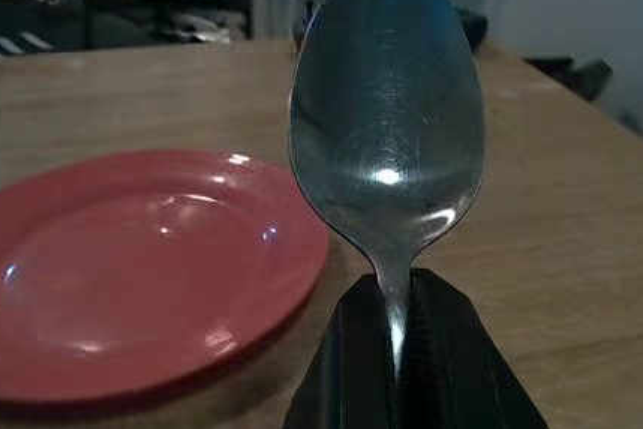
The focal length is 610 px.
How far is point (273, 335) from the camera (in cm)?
27.0
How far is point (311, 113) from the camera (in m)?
0.126
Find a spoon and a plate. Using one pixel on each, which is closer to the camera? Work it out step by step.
Spoon: at (385, 101), depth ≈ 12.3 cm
Plate: at (101, 272), depth ≈ 31.4 cm
Comparison: 12.3 < 31.4
Closer: spoon
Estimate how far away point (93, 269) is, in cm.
31.6
